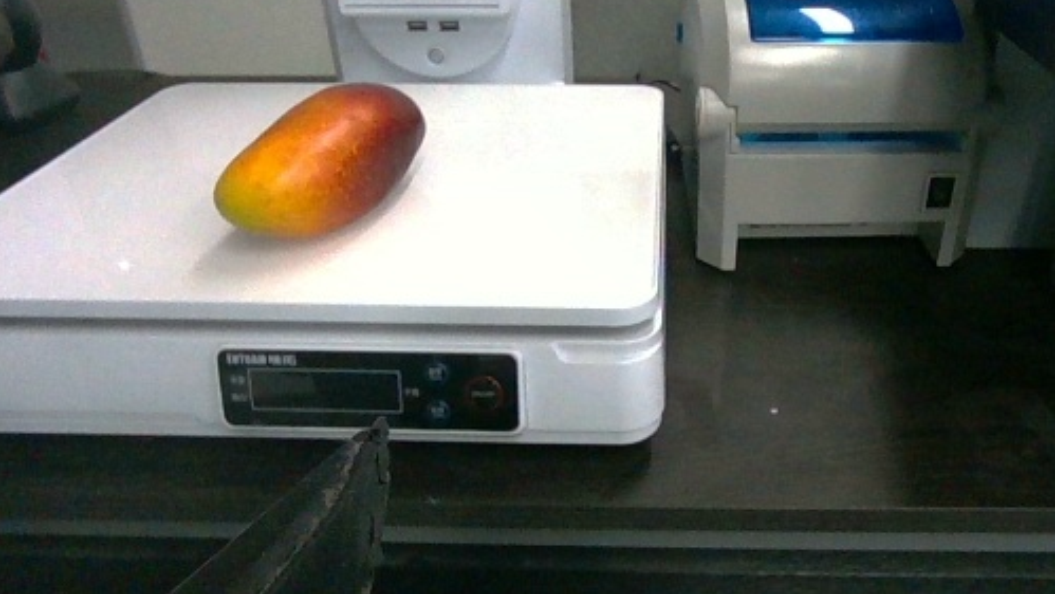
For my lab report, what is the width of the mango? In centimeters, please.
6.0 cm
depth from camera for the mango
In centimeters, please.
38.5 cm
